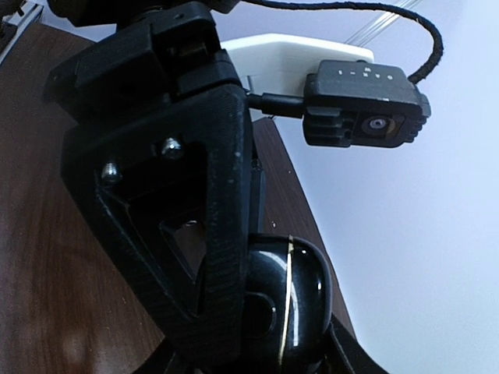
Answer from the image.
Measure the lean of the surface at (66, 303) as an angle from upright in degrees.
90 degrees.
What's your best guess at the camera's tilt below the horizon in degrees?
33 degrees.
